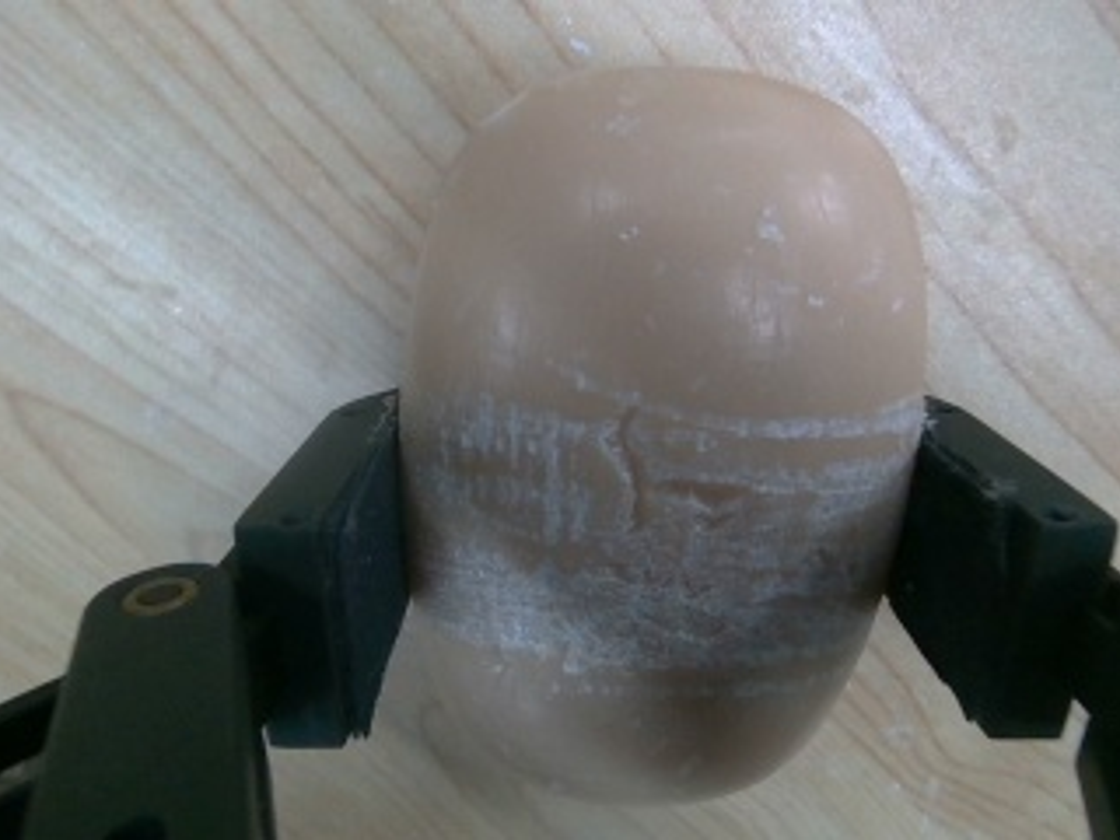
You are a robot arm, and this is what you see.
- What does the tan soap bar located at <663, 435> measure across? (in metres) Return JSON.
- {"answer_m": 0.048}
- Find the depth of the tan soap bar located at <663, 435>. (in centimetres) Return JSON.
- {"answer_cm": 6.0}
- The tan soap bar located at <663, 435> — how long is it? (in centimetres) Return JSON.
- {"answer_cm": 7.3}
